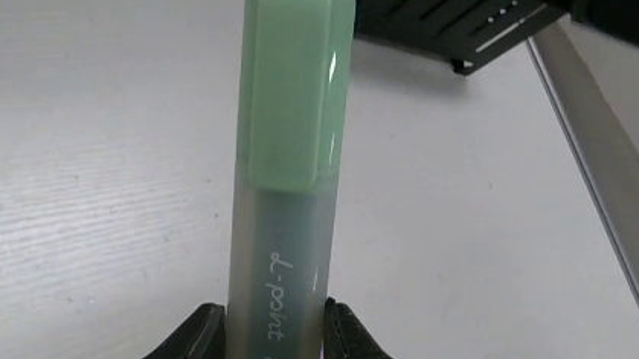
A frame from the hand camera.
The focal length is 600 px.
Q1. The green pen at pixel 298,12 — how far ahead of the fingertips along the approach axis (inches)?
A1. 1.2 in.

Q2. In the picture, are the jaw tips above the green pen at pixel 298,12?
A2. No.

